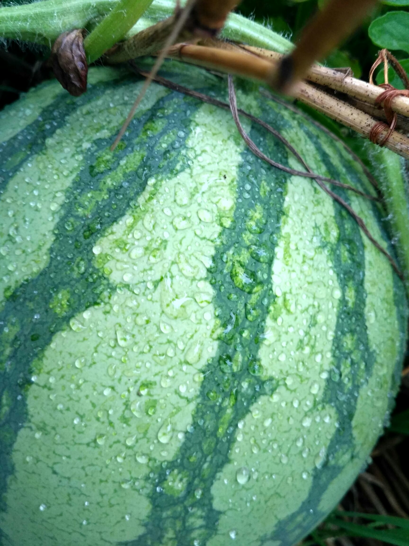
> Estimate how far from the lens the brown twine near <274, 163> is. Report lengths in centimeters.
That's 33.2cm.
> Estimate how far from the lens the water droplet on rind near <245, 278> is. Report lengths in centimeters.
That's 31.2cm.
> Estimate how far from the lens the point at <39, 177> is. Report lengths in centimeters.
That's 32.5cm.
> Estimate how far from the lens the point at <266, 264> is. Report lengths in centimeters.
That's 31.5cm.
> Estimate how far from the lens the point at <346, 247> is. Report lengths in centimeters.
That's 33.9cm.
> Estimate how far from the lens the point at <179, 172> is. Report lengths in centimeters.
That's 31.9cm.
